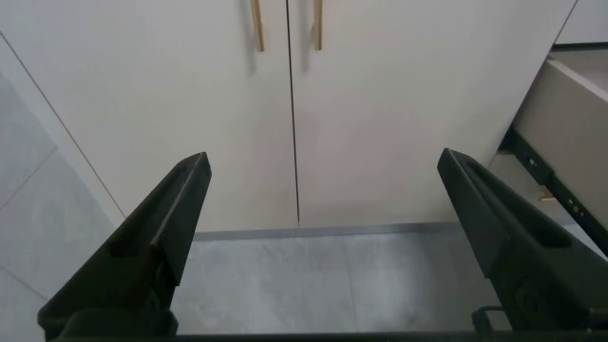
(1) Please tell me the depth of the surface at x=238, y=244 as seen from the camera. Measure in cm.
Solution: 86.5 cm.
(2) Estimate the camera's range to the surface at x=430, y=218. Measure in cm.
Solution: 76.4 cm.
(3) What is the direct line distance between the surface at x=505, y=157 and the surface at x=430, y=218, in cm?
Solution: 22.4 cm.
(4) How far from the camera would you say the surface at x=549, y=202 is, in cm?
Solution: 70.4 cm.
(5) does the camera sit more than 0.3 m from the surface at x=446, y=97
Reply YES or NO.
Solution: YES.
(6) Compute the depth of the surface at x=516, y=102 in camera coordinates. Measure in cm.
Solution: 53.4 cm.
